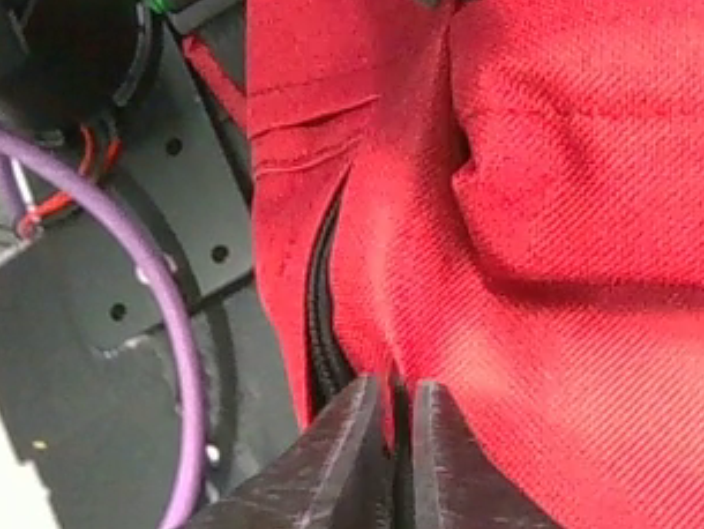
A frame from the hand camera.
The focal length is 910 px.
Quick one: the point at (183, 386) nearer the lens than the point at (624, 183)? Write 1 for yes and 0 for no. 0
Taking depth into account, what's the distance between the point at (352, 287) and the point at (469, 276)? Write numbers in words. Two centimetres
What's the camera depth reading for the point at (492, 17)? Write numbers in words. Sixteen centimetres
From where this photo was taken, how far away is the point at (469, 276)? Write numbers in words. Sixteen centimetres
Depth to the point at (552, 51), please. Write numbers in words. Fifteen centimetres
Estimate depth: the point at (352, 287). Write numbers in words. Sixteen centimetres
Where along the depth axis is the point at (587, 340), counting from the camera? Write numbers in words. Sixteen centimetres
